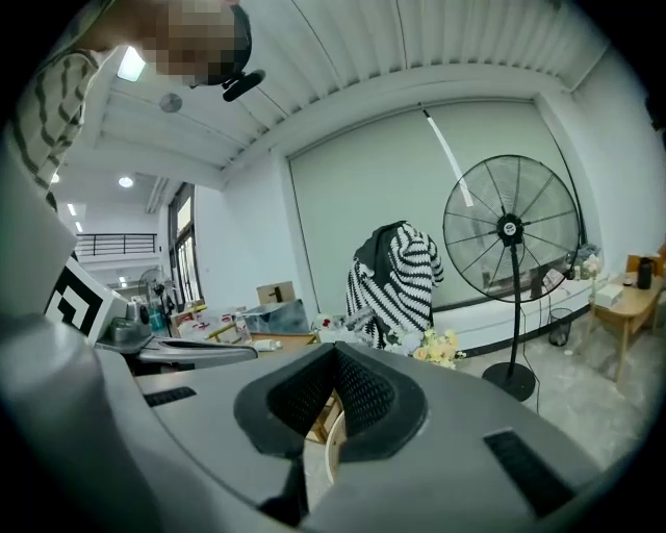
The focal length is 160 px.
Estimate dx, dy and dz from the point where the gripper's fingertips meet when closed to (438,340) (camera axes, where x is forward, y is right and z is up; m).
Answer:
(0.319, 0.351, -0.195)

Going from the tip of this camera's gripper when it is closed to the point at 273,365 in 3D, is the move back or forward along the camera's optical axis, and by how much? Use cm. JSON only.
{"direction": "back", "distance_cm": 4.0}

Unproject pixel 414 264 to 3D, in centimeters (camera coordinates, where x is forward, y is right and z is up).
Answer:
(78.0, 43.4, 0.1)

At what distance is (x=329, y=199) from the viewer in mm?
1632

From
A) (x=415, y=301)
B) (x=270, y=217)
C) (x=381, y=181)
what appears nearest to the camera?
(x=415, y=301)

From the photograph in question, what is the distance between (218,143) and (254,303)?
2.165 m

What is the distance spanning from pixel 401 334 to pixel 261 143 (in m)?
2.422

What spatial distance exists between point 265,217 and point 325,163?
36.61 inches

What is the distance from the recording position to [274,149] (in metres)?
1.628

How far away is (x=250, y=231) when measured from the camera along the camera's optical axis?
184.4cm

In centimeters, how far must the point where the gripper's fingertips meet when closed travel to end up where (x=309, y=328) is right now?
163.7

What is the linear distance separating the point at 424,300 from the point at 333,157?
1.700 metres

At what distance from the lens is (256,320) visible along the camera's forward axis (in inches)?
45.04

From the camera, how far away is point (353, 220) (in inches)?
60.93

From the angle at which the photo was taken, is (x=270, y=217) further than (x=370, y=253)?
Yes

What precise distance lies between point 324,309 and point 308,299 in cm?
23.2

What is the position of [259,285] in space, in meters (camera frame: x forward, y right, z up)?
(1.831, -0.917, -0.258)

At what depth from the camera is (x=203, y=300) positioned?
2.677m

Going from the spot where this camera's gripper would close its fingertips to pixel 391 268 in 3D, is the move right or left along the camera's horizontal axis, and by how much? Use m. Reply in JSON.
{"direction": "right", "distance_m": 0.325}

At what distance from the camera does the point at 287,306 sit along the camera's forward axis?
4.478 feet

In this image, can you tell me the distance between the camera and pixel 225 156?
1.713m

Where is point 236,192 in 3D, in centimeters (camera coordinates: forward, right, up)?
(193.4, -139.8, 105.7)

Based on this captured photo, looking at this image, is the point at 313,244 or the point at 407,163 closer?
the point at 407,163

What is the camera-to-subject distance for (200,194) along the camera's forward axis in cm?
242.6

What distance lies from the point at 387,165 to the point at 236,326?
196.7 cm

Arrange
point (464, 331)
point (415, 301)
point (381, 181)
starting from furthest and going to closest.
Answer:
point (381, 181)
point (464, 331)
point (415, 301)
